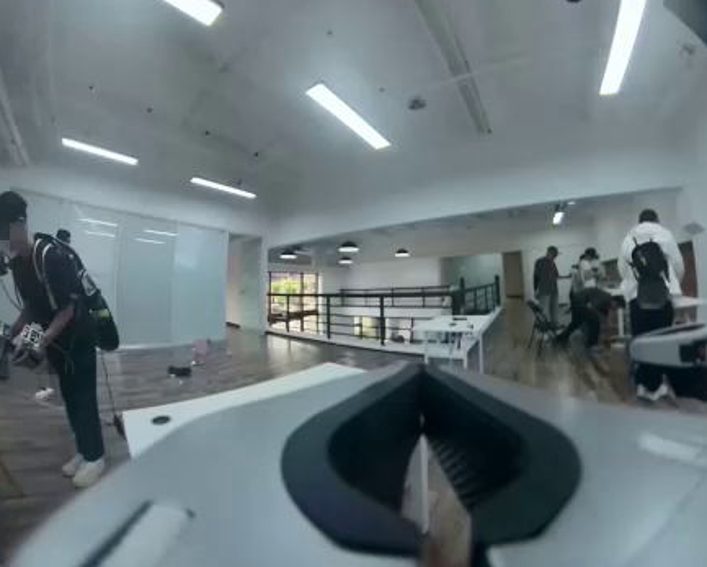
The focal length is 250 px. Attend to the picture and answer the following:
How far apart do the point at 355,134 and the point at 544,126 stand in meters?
2.930

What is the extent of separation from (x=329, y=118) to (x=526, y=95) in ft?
9.191

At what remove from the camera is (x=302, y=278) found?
18.580 feet

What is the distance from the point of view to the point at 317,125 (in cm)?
345.7

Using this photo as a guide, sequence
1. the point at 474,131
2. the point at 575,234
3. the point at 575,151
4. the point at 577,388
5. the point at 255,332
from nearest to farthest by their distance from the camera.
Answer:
the point at 577,388 → the point at 575,151 → the point at 474,131 → the point at 575,234 → the point at 255,332

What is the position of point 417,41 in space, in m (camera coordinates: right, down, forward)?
(0.498, -2.444, 1.764)

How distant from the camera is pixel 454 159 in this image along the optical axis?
124.99 inches

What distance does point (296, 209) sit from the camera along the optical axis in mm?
5337

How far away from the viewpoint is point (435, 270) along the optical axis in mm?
4434

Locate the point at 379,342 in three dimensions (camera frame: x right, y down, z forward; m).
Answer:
(0.429, 1.024, 4.285)

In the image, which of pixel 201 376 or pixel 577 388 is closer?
pixel 577 388

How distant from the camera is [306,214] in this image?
5.127m

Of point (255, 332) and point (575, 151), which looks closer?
point (575, 151)

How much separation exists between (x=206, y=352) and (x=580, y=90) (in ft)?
21.708

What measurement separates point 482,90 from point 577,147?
149.5 cm

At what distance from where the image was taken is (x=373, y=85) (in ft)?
8.247

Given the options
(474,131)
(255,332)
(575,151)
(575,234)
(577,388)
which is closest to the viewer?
(577,388)

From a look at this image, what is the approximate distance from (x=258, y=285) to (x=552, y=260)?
5996 millimetres

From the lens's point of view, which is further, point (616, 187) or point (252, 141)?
point (252, 141)

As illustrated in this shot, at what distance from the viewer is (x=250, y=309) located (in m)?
5.827

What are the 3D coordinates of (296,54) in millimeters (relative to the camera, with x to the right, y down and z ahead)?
(-789, -2454, 2124)

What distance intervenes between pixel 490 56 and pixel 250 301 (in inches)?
244.51

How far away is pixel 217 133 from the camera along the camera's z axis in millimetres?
3593
